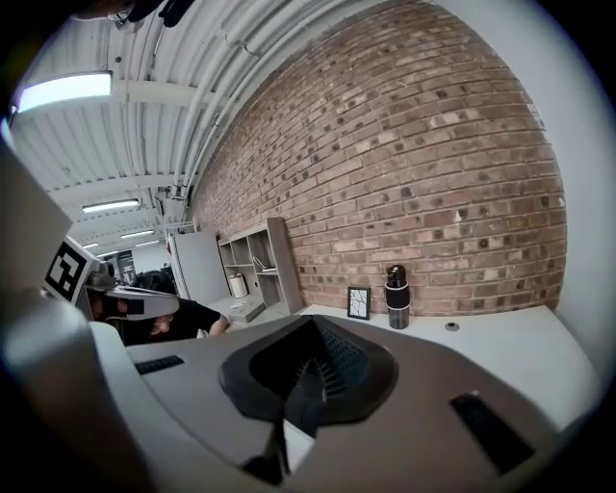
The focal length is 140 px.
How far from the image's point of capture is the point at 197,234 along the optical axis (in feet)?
4.819

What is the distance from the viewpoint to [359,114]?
496 mm

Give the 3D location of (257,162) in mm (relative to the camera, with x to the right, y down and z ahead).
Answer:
(-403, -619, 972)

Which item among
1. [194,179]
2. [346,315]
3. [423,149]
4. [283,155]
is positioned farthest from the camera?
[194,179]

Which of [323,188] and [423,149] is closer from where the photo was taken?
[423,149]

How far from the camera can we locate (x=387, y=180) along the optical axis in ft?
1.657

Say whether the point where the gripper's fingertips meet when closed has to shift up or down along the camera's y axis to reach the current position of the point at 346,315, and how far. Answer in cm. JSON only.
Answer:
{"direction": "down", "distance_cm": 29.1}

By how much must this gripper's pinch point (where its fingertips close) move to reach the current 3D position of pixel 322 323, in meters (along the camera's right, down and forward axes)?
(0.015, 0.002, -0.011)

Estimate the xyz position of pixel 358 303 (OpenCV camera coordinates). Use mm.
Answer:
(222, 277, 638)

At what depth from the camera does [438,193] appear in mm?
403

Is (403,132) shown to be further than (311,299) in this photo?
No

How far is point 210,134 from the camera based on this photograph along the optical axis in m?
1.169

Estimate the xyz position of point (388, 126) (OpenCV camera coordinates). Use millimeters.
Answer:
(308, -472, 447)

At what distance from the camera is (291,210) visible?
0.848m

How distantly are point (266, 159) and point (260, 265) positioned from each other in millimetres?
741

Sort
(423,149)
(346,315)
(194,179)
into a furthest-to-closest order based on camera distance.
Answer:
(194,179) → (346,315) → (423,149)

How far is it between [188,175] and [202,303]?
6.274 ft

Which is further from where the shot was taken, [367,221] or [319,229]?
[319,229]

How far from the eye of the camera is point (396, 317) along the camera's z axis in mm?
476

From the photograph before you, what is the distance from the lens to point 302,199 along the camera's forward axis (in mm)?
780

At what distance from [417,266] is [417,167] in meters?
0.375

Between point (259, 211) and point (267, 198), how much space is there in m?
0.136

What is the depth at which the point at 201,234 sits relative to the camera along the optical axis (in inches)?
59.33

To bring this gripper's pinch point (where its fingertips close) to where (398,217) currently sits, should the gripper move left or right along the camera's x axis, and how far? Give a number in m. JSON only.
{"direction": "right", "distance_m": 0.345}

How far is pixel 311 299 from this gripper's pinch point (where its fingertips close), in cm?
83.3

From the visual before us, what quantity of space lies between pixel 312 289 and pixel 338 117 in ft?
3.059

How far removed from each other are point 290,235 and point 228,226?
990 mm
